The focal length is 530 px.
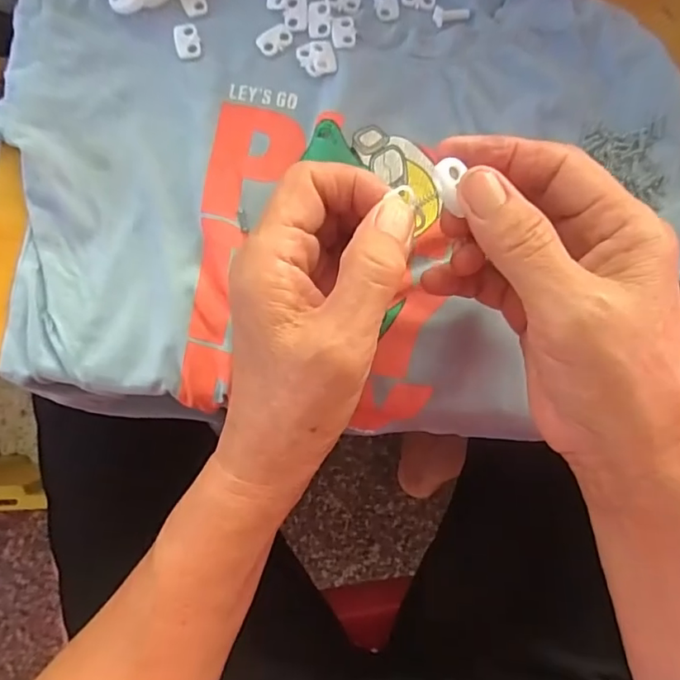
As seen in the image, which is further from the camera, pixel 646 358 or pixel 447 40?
pixel 447 40

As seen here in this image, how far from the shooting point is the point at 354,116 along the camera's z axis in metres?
0.282

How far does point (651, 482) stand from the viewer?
18.3 cm

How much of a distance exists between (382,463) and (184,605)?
591 millimetres

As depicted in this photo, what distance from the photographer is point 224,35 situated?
286 mm

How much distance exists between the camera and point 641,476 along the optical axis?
0.184 meters

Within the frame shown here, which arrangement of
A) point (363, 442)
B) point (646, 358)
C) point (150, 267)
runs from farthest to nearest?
point (363, 442) → point (150, 267) → point (646, 358)

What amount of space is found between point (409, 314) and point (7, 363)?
19.4cm

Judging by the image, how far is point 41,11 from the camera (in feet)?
0.924

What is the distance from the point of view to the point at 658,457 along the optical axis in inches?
7.08

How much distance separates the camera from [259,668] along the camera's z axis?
36.7cm

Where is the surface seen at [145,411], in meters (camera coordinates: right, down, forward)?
(-0.116, 0.042, 0.318)

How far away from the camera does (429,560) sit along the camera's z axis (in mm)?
437

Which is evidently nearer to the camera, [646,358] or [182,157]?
[646,358]

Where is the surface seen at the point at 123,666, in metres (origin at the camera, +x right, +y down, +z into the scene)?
(-0.090, 0.136, 0.221)

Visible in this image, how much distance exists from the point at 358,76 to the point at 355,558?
2.169ft

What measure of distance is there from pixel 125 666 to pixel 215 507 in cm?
8.0

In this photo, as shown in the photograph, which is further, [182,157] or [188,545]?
[182,157]

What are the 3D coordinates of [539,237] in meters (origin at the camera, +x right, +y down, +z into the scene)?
(0.069, -0.035, 0.183)

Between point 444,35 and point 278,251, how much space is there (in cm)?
17.9

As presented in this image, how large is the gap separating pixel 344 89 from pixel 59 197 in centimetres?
15.4

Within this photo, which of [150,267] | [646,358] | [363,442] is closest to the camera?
[646,358]

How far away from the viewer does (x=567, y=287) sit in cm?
17.5
